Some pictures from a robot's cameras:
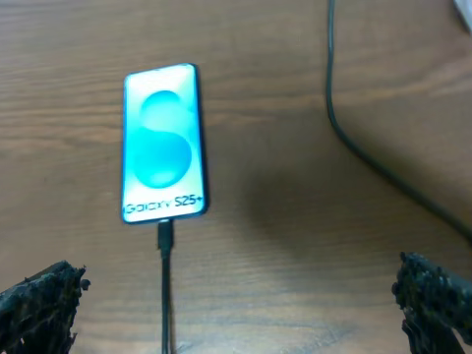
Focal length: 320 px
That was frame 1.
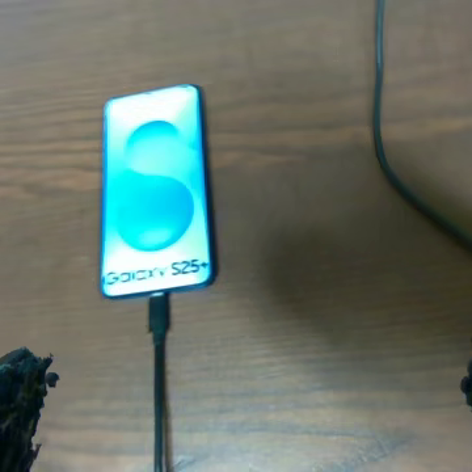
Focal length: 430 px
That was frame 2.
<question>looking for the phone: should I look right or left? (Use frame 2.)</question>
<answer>left</answer>
